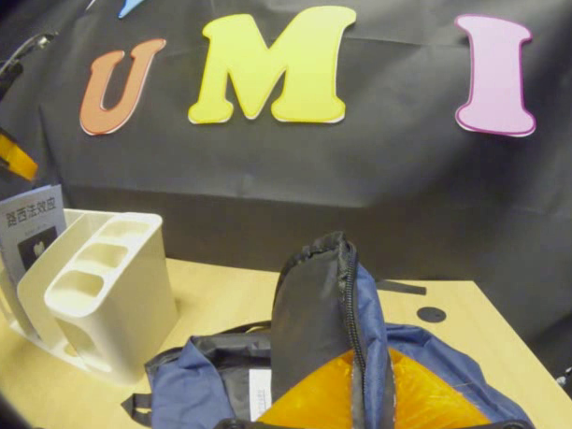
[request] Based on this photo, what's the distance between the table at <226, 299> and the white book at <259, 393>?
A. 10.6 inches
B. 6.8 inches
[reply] A
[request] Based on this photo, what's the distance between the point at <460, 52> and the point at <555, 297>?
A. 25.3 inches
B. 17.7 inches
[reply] A
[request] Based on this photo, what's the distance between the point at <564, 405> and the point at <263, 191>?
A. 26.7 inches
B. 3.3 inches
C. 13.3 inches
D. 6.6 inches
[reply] A
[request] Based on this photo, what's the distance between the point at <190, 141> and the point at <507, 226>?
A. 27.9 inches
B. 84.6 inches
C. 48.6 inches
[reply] A
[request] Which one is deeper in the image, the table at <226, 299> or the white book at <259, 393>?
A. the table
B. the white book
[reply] A
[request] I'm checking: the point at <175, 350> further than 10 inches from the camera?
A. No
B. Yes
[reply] B
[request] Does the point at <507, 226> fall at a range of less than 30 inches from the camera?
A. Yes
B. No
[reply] A
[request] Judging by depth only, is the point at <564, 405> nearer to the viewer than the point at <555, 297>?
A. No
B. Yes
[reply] B
